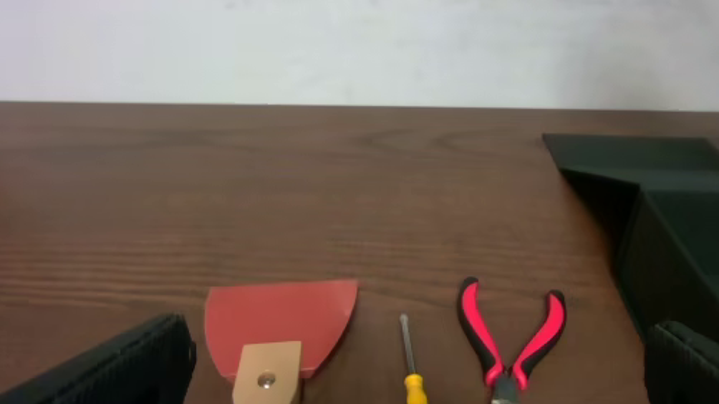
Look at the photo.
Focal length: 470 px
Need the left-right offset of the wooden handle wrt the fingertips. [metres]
Left: 0.086 metres
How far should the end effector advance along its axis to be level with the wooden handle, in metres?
0.110 metres
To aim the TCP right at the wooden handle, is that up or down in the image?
Down
